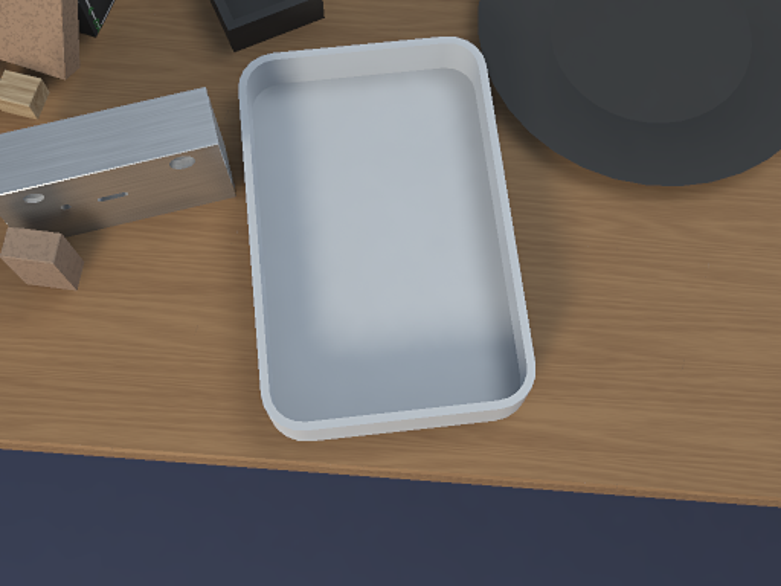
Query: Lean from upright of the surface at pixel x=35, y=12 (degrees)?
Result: 30
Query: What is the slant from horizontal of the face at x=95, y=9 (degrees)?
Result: 90
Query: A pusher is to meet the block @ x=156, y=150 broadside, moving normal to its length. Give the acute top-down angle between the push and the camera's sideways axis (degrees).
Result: 75
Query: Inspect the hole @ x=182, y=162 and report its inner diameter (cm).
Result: 1.7
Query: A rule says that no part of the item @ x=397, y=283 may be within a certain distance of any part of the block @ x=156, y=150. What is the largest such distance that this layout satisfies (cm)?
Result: 1.0
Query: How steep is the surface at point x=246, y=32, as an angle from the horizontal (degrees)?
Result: 89
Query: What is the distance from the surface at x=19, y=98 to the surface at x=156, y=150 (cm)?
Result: 14.8
